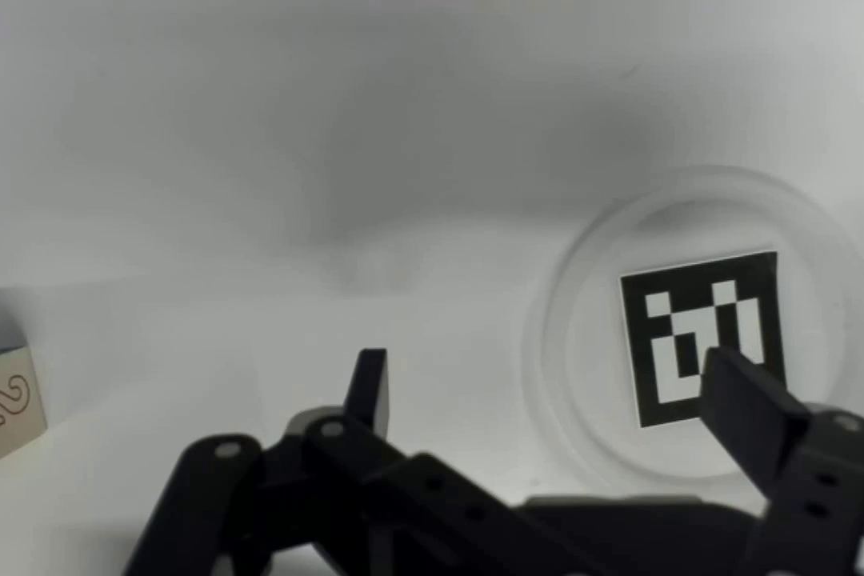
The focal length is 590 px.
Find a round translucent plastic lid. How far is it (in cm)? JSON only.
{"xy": [715, 214], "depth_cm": 20.4}
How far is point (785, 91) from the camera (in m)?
0.20
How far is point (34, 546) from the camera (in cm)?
20.7
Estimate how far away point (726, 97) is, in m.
0.20
